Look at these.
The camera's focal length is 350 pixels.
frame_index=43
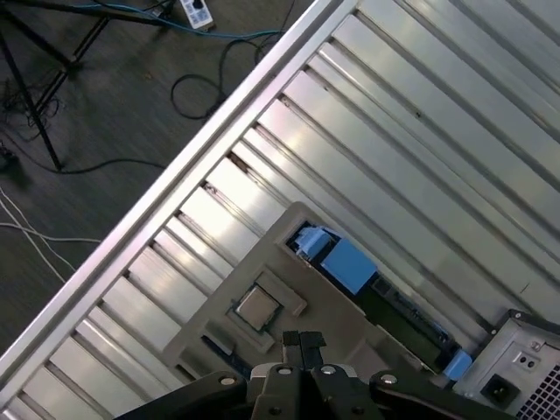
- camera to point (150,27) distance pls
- 1.205 m
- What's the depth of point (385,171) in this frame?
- 0.357 m
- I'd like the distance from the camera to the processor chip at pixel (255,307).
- 0.334 m
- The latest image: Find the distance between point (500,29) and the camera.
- 0.364 m
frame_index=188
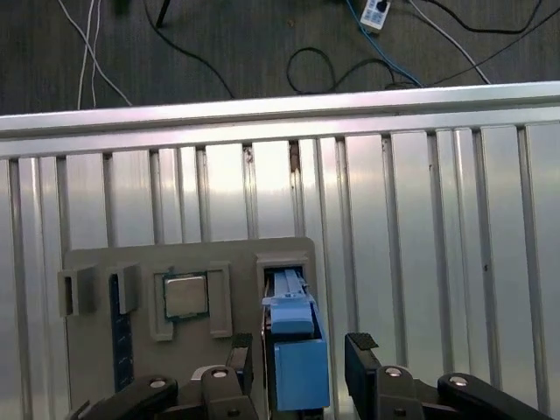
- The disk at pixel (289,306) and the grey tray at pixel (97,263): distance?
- 0.208 m
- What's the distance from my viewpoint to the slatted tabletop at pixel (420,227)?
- 0.299 m
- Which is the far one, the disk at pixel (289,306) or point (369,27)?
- point (369,27)
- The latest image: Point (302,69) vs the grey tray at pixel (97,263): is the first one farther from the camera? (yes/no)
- yes
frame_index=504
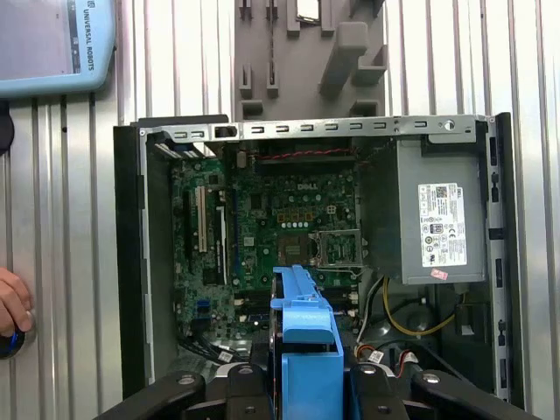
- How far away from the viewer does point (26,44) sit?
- 0.455 m
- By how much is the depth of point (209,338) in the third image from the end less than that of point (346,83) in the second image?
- 0.832 m
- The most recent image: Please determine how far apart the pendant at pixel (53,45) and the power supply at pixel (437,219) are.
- 0.517 m
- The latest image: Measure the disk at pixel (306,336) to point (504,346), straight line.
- 0.284 m
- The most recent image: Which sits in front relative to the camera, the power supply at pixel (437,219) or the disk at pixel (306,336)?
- the disk
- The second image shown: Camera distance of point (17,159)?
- 0.298 m
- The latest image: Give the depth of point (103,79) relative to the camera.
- 0.455 m
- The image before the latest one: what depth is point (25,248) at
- 0.293 m
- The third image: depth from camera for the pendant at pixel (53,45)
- 0.453 m
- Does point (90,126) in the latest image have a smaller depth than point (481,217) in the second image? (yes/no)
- no
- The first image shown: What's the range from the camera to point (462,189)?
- 0.357 m
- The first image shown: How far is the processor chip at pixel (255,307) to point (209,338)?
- 0.051 m
